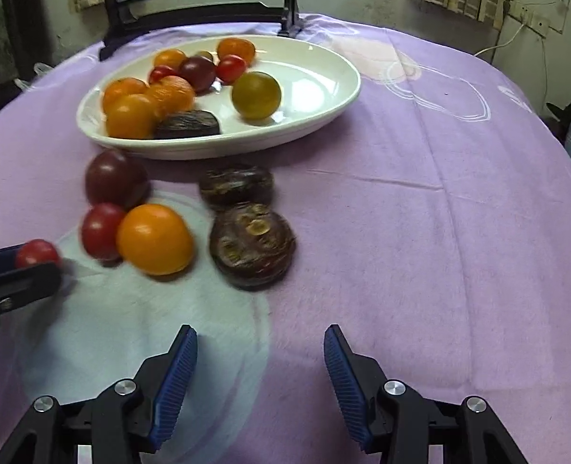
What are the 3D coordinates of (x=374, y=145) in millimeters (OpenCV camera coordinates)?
(71, -69, 216)

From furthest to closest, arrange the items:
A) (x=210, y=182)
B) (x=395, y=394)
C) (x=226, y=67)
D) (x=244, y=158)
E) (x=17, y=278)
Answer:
(x=226, y=67) → (x=244, y=158) → (x=210, y=182) → (x=17, y=278) → (x=395, y=394)

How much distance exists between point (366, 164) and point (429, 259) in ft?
0.271

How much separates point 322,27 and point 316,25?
1.5 centimetres

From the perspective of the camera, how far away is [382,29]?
441mm

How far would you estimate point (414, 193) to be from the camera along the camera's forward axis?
7.29 inches

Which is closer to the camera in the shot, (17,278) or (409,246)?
(17,278)

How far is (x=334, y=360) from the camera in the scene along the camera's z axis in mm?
99

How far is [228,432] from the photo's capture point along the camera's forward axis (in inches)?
3.79

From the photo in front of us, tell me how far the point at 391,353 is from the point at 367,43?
434mm

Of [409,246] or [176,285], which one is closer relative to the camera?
[176,285]

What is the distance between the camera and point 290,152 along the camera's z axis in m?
0.204

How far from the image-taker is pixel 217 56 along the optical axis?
11.12 inches

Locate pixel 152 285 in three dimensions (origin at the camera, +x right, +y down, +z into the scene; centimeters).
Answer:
(-6.8, 2.6, 13.7)

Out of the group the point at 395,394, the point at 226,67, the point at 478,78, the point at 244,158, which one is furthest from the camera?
the point at 478,78

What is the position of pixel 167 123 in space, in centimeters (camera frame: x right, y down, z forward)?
(-7.3, -7.1, 16.7)

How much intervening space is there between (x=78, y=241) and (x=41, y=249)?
3.6cm

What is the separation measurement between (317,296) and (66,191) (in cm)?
19.8

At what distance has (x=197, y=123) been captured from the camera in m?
0.167

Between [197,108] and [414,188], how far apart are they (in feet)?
0.620

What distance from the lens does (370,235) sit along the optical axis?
0.162 meters

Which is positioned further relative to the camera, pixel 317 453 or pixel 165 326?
pixel 165 326

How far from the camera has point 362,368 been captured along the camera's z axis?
85 millimetres
